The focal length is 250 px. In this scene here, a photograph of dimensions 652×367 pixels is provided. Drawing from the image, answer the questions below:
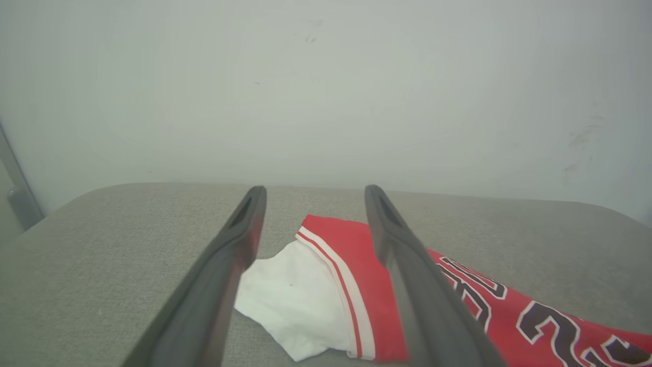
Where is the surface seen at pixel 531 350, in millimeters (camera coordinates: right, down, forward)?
(168, 142, 190)

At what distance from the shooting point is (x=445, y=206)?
17.43 inches

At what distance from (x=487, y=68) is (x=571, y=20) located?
20.4 cm

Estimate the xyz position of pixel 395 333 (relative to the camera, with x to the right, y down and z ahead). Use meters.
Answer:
(0.059, 0.130, 0.202)

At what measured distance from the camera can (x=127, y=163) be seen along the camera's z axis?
1.941 ft

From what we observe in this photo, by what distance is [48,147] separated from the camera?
0.560m

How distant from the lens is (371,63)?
0.523 m

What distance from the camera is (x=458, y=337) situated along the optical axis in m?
0.051

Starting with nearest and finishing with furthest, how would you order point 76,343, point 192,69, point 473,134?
point 76,343 < point 192,69 < point 473,134

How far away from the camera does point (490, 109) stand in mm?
582

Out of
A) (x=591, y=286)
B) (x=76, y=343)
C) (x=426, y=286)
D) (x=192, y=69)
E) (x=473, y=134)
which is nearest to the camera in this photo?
(x=426, y=286)

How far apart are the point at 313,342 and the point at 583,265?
1.261 feet

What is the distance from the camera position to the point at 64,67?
487 mm

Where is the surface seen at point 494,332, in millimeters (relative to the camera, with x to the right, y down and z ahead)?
(144, 132, 202)

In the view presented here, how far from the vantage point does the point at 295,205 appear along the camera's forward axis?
40.9 centimetres

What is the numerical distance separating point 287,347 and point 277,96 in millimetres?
467

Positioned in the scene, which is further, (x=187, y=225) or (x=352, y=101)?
(x=352, y=101)

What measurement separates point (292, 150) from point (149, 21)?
0.376m

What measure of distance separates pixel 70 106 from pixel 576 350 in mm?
885

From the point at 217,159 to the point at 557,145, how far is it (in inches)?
34.47

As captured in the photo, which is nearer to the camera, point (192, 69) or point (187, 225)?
point (187, 225)

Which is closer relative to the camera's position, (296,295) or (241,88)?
(296,295)

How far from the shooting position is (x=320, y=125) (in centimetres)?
57.5
